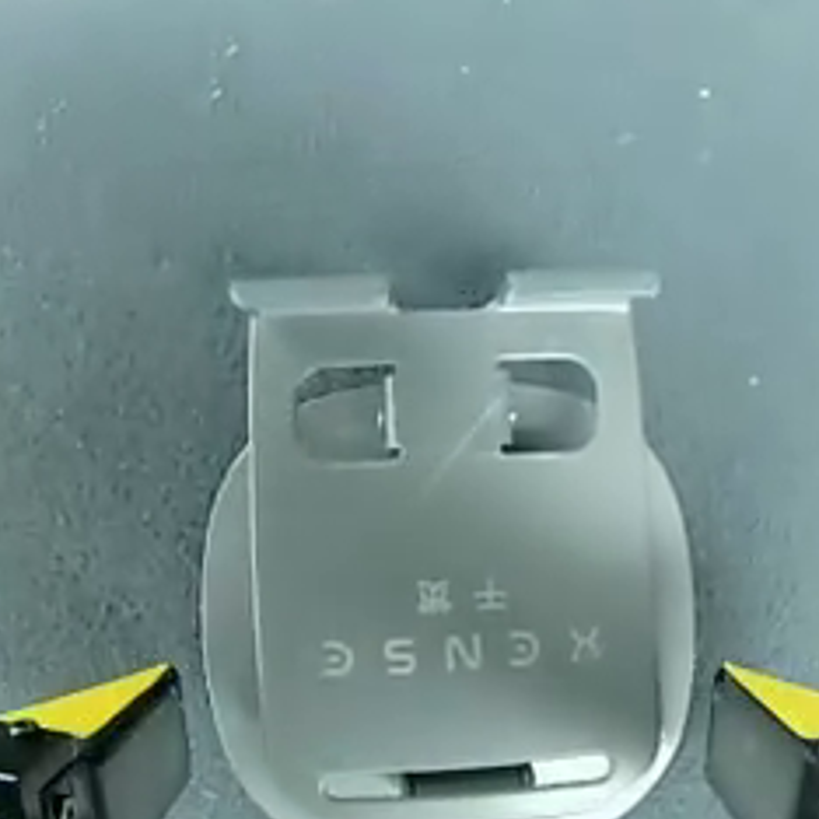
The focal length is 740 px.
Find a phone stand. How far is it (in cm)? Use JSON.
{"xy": [449, 579], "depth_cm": 10.4}
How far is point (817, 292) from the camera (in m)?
0.138
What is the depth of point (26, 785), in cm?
6.1
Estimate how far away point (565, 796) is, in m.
0.100
